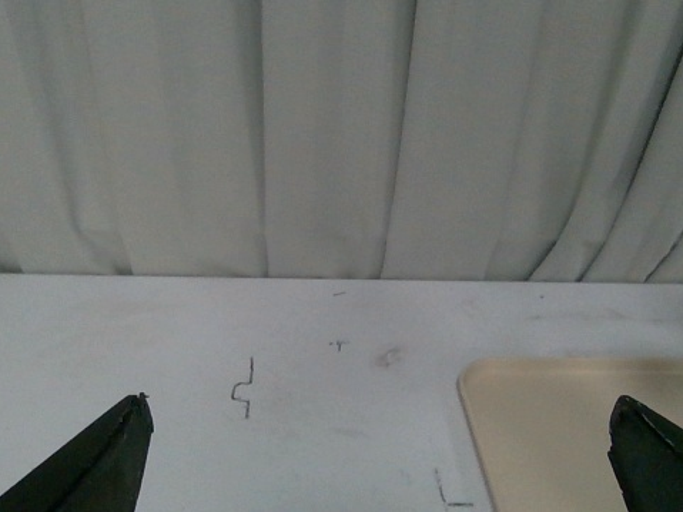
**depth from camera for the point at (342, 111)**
48 cm

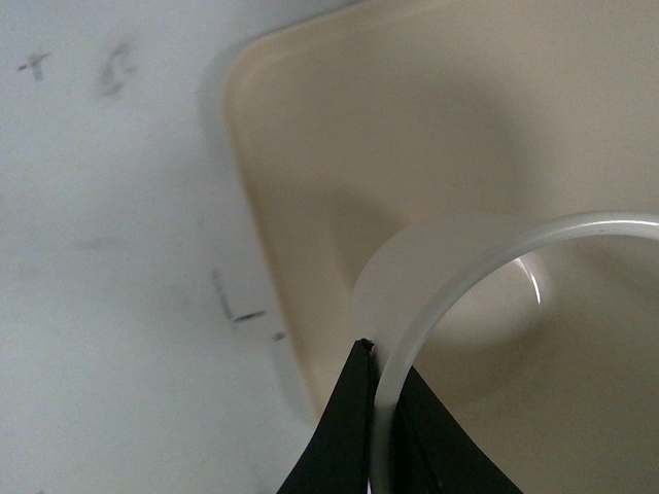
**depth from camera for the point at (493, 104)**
20 cm

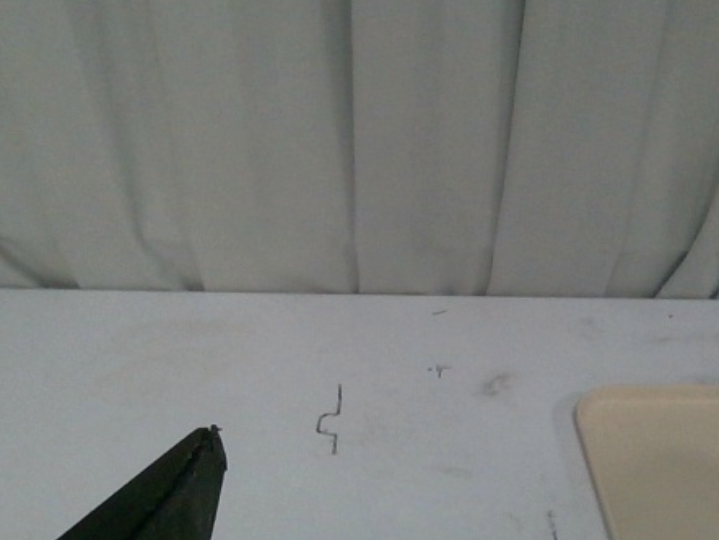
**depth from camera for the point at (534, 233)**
55 cm

